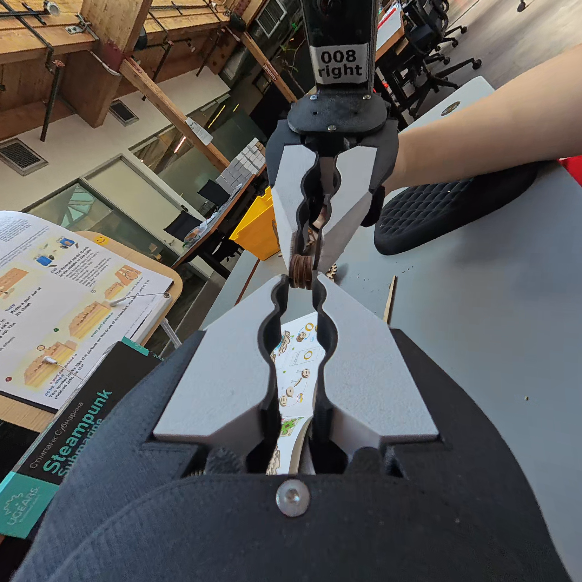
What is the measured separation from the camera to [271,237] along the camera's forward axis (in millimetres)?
684

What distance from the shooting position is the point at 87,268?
1.779ft

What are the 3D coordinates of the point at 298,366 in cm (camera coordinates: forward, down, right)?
(35.0, 9.5, 1.0)

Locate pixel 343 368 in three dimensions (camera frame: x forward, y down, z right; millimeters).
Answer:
(79, 22, 15)

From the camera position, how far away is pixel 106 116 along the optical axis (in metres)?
5.143

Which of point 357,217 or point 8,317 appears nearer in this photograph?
point 357,217

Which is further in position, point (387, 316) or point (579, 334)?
point (387, 316)

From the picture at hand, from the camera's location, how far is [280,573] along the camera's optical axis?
0.040 meters

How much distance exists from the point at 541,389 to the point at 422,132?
257mm

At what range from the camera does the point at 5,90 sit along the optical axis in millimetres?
3754

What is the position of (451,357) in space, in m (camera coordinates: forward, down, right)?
(0.219, 0.054, 0.129)

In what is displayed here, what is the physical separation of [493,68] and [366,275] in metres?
3.128

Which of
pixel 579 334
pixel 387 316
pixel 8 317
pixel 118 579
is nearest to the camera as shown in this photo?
pixel 118 579

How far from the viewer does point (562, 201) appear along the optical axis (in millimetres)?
239

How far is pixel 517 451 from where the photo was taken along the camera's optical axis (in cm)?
15.5

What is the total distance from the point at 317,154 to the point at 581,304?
203mm

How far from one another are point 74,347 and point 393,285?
496 mm

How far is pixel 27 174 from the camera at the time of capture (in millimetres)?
3945

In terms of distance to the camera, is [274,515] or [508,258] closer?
[274,515]

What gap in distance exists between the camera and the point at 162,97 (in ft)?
14.131

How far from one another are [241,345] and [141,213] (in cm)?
565.2

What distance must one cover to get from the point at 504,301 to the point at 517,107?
0.608 feet

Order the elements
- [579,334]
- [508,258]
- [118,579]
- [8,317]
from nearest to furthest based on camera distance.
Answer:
[118,579]
[579,334]
[508,258]
[8,317]
